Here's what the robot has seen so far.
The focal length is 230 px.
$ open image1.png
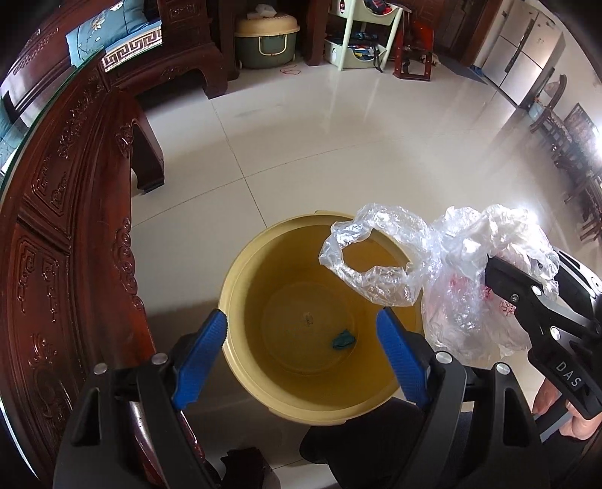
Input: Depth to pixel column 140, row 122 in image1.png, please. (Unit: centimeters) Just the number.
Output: 42.2
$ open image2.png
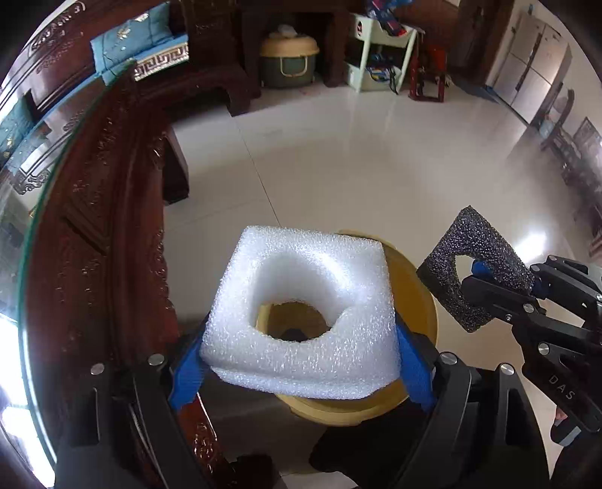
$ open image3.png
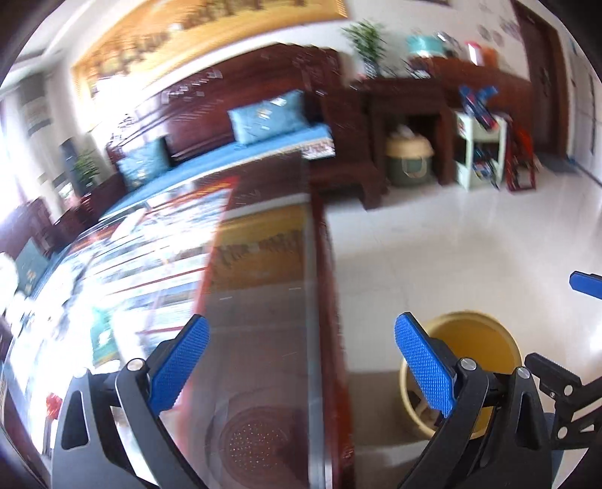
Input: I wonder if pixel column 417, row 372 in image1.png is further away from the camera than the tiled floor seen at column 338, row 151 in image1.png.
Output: no
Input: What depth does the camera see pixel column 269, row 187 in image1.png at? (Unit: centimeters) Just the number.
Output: 65.8
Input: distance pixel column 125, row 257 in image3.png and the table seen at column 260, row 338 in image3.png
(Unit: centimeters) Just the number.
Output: 42.7
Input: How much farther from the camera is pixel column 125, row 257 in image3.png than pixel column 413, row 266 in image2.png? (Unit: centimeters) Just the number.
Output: 8.0
